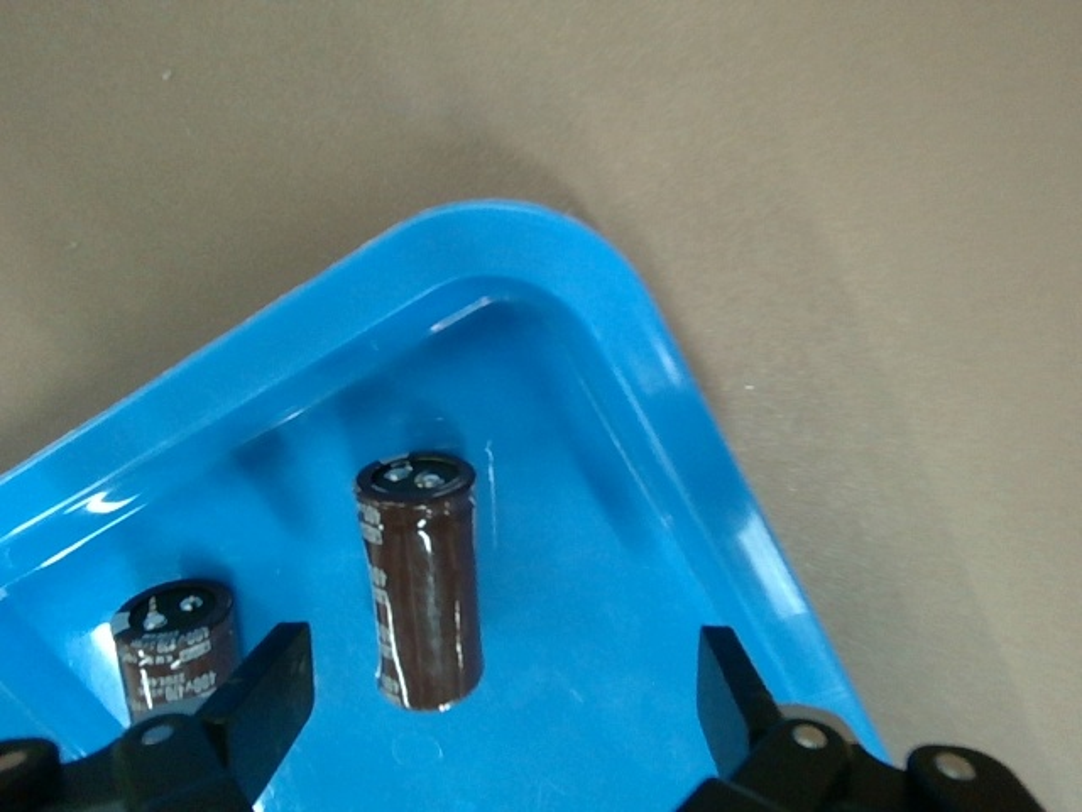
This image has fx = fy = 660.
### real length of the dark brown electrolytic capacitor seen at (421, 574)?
Approx. 6.7 cm

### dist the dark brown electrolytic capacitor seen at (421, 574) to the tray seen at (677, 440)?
Approx. 6.8 cm

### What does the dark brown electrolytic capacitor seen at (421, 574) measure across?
Approx. 2.6 cm

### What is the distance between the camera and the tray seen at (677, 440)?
Approx. 13.8 cm

